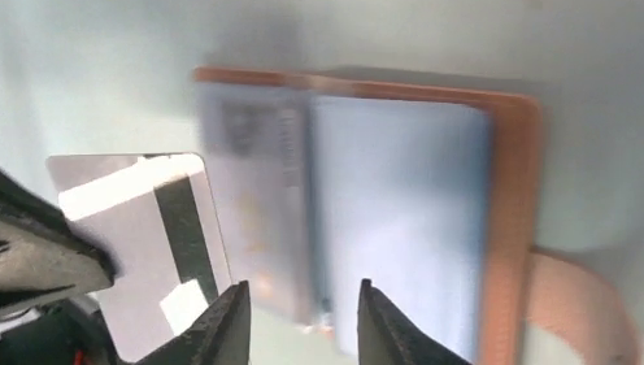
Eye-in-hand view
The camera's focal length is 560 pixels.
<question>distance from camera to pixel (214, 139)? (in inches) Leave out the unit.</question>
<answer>9</answer>
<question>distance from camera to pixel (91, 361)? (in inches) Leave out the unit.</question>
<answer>20</answer>
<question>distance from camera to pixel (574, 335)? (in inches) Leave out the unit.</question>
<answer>6</answer>
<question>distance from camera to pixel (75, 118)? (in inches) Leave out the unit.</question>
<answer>15</answer>
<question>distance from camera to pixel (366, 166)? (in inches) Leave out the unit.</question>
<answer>7</answer>
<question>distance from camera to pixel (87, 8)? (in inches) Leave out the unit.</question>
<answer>13</answer>
